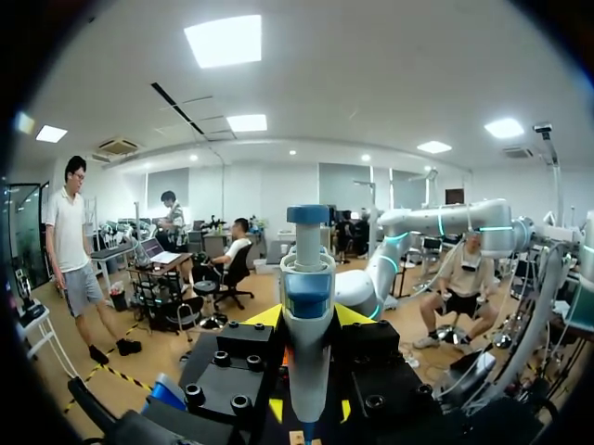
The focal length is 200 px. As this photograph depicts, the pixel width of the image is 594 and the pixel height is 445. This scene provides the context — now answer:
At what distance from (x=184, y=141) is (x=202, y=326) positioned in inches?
129.10

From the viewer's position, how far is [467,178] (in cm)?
472.1

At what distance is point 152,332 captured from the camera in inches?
57.44

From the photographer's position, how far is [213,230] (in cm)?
400.6

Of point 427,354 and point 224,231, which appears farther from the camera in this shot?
point 224,231

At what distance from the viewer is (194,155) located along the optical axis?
144.32 inches

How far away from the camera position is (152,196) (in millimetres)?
4547

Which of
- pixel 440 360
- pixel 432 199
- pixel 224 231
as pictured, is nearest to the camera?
pixel 440 360

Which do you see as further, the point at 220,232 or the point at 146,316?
the point at 220,232

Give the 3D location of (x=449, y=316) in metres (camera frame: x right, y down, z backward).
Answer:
(1.820, 1.078, -1.832)

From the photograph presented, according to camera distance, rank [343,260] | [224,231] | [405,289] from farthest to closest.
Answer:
[343,260], [224,231], [405,289]

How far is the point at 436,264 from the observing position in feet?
12.32

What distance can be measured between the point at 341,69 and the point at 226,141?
2653mm

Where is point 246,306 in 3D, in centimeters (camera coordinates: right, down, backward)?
(-78.0, 98.5, -238.0)

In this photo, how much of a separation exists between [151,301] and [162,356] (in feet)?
3.00

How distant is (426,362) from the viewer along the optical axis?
118.6cm

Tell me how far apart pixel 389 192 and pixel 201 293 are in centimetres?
586.0

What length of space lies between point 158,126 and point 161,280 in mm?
2305

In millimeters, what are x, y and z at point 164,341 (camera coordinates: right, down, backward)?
(-1433, 1120, -1381)

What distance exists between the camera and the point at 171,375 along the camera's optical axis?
0.99 m

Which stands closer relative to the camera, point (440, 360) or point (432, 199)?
point (440, 360)

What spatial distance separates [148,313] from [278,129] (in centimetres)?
337.7

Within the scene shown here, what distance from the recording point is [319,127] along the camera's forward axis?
303.4 cm
